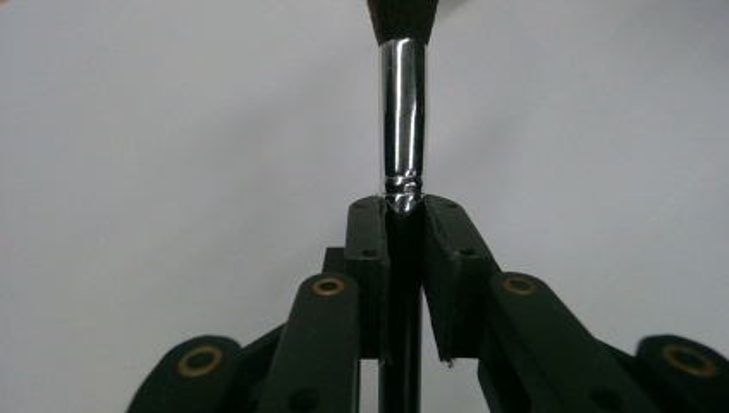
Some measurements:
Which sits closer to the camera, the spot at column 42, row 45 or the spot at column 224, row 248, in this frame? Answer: spot at column 224, row 248
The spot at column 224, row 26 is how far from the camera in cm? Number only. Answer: 24.8
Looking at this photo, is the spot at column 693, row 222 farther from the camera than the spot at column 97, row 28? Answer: No
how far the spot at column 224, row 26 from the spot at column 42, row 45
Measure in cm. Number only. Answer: 11.9
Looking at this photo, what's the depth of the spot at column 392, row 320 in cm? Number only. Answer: 8.6
